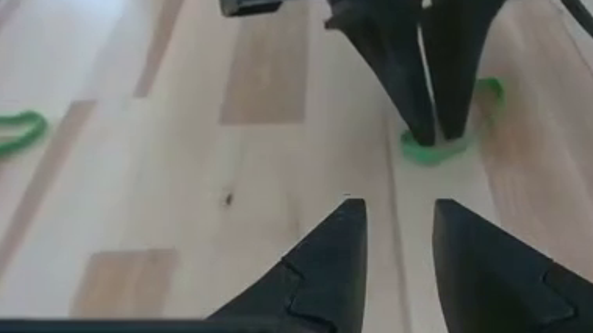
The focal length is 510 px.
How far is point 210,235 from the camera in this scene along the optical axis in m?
0.237

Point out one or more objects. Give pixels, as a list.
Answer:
- band [442, 146]

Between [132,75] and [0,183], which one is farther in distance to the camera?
[132,75]

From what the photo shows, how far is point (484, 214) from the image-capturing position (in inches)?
8.88

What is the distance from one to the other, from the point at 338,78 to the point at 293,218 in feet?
0.320

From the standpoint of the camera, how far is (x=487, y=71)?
284mm

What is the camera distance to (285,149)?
0.264 metres

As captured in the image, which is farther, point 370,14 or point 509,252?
point 370,14

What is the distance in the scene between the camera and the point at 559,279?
67mm

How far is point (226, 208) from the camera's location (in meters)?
0.245

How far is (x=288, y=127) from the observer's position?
0.896 ft

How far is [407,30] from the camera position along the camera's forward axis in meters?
0.218

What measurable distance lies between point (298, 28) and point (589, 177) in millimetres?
196

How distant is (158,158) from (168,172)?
0.012m

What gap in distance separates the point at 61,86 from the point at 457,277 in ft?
0.947

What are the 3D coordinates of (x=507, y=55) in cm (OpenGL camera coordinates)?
(12.7, 6.7, -29.1)

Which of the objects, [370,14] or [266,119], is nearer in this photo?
[370,14]

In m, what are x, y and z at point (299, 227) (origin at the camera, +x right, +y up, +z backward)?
(0.002, -0.027, -0.233)
